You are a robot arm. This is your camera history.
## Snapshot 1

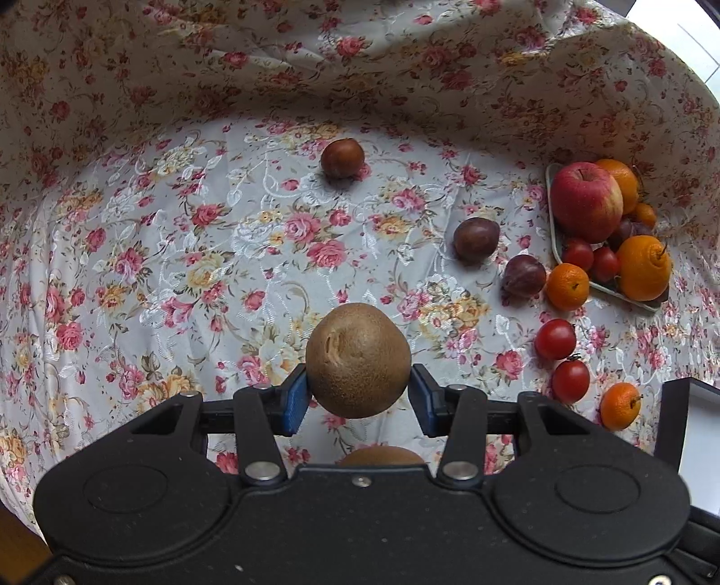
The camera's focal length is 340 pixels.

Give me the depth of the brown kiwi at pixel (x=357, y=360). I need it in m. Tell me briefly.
Depth: 0.122 m.
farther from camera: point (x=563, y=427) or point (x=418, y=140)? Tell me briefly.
point (x=418, y=140)
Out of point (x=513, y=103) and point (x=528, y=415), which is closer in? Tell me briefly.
Looks like point (x=528, y=415).
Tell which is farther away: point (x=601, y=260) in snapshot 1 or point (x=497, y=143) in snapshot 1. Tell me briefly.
My answer is point (x=497, y=143) in snapshot 1.
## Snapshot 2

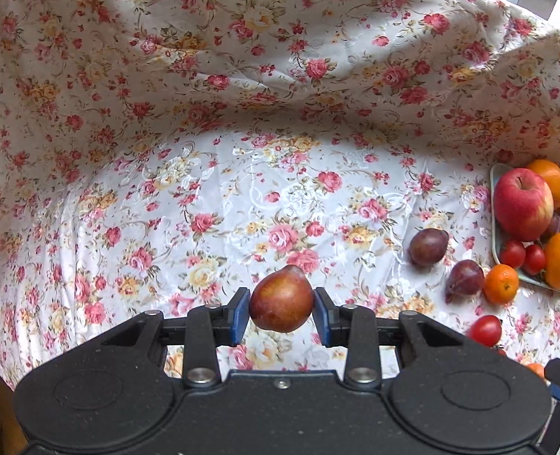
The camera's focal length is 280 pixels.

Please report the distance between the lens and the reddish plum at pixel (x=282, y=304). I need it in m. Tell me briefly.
Its depth is about 0.124 m.
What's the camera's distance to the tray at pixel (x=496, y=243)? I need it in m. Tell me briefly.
Estimated at 0.230 m.
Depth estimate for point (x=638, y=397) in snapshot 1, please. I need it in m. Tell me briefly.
About 0.210 m.
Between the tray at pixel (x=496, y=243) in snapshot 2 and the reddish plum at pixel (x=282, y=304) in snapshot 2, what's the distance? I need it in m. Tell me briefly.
About 0.258 m.
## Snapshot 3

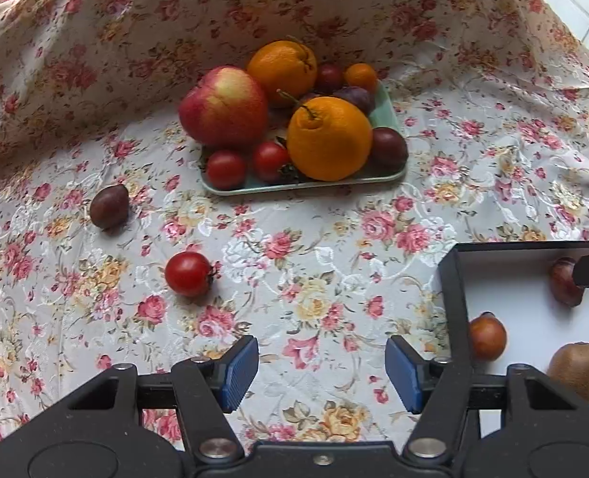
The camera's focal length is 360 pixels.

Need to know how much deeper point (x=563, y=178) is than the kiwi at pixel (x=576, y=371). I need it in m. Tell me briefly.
Just about 0.114 m.
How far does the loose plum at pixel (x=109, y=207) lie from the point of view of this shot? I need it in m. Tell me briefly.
Looks like 0.275 m.
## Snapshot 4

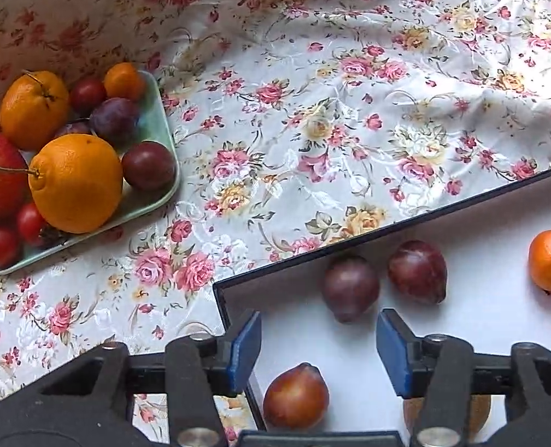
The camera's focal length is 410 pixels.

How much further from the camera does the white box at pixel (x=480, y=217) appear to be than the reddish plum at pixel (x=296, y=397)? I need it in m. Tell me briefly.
Roughly 0.059 m.
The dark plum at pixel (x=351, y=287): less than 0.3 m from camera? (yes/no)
yes
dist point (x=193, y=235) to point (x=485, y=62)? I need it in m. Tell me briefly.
Straight line: 0.303 m.
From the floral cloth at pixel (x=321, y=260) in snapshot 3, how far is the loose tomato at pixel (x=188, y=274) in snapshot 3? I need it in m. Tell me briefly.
It comes to 0.099 m.
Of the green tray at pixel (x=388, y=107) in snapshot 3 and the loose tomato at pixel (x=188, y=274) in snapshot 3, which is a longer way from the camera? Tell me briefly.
Farther: the green tray
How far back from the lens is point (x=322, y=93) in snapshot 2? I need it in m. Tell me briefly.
It's 0.271 m away.
